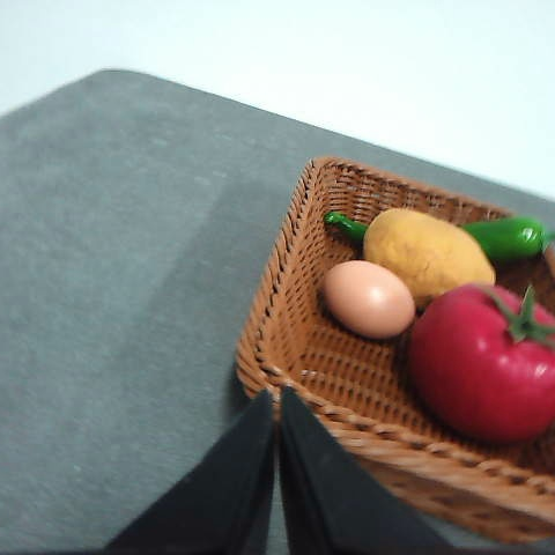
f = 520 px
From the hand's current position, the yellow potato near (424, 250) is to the right.
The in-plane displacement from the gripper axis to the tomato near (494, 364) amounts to 10.0cm right and 5.3cm down.
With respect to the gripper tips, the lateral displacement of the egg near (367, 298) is 5.2cm right.
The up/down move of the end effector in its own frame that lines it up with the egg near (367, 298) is 4.9cm down.
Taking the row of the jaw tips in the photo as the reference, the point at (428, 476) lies below it.
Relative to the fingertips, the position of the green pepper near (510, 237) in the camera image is higher.
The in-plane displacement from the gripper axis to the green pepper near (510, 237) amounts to 16.9cm right and 3.6cm down.
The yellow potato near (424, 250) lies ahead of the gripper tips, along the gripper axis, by 22.0cm.
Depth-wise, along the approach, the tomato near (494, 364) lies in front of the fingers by 11.2cm.
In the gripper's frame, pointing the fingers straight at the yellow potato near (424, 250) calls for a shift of 9.4cm right and 3.1cm down.
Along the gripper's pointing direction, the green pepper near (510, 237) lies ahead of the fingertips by 26.7cm.
